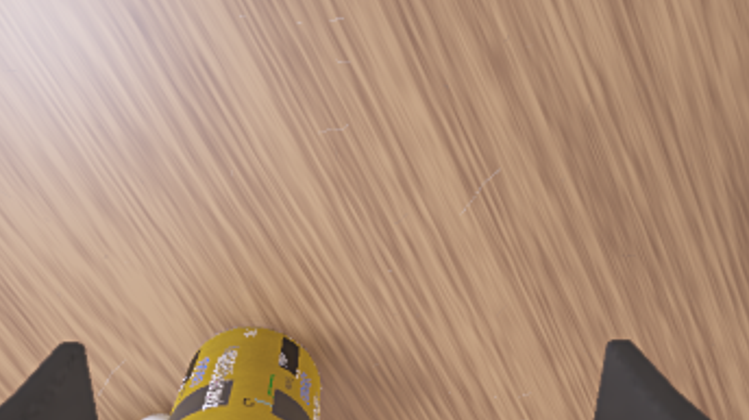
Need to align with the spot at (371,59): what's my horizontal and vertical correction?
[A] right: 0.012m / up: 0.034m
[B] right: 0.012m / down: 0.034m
A

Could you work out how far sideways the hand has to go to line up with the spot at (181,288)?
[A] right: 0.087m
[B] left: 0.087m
B

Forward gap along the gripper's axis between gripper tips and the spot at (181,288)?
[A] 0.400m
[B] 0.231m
B

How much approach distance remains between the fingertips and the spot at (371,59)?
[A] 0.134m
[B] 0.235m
B

